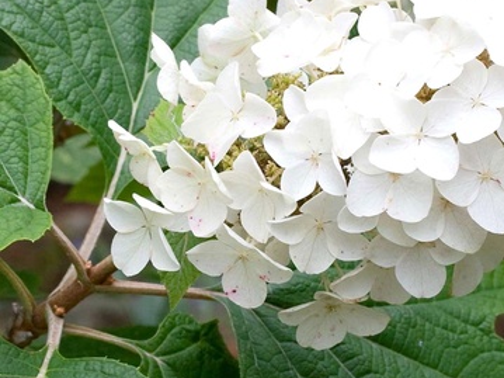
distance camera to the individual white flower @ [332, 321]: 60.3 cm
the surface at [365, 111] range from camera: 55.1 cm
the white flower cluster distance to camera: 55.2 cm
